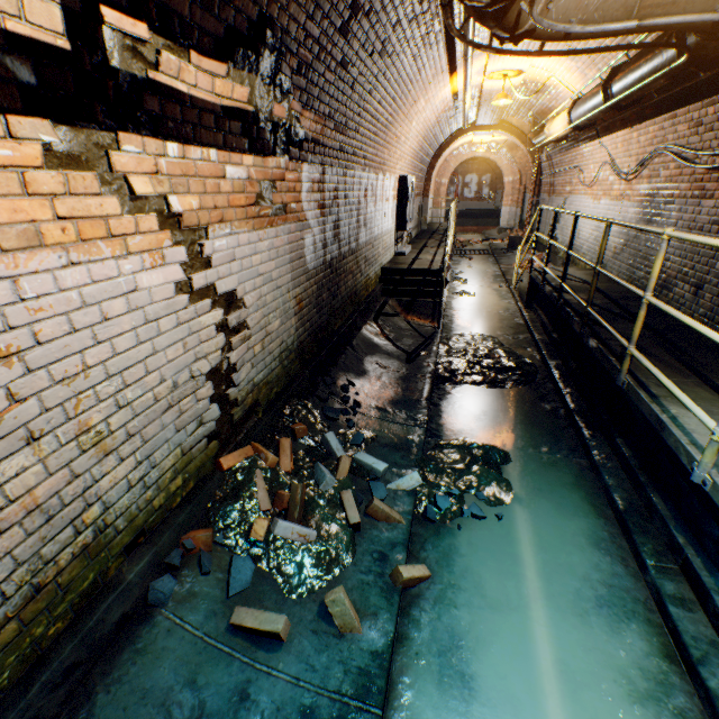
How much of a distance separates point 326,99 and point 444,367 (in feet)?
12.0

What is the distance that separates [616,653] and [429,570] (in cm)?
116

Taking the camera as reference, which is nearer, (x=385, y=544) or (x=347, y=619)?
(x=347, y=619)

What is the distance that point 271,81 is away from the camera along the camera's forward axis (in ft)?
8.70

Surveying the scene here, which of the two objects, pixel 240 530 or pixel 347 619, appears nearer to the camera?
pixel 347 619

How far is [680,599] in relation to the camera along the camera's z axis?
7.57ft

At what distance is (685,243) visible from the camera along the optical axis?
15.7 ft

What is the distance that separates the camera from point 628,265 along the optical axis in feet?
20.8

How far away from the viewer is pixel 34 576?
5.07 ft

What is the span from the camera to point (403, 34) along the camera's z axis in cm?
442

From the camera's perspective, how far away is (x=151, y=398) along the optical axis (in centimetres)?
207

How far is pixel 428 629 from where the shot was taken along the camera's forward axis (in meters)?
2.30

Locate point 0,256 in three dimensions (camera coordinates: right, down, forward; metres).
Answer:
(-1.31, -0.38, 1.31)

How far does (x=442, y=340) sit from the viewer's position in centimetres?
650

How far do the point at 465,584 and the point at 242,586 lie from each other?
5.02 ft

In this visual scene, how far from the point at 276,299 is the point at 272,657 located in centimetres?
268

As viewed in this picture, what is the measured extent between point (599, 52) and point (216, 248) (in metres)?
3.45

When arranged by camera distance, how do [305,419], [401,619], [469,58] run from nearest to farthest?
[401,619]
[305,419]
[469,58]

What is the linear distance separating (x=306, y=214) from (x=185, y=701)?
3886mm

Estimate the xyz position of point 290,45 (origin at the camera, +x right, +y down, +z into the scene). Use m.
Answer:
(-0.53, -2.41, 2.75)

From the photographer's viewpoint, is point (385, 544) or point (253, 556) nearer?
point (253, 556)

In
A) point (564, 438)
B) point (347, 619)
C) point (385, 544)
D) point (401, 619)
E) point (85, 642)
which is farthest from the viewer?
point (564, 438)

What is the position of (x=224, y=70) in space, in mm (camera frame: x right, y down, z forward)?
(-825, -1763, 2191)
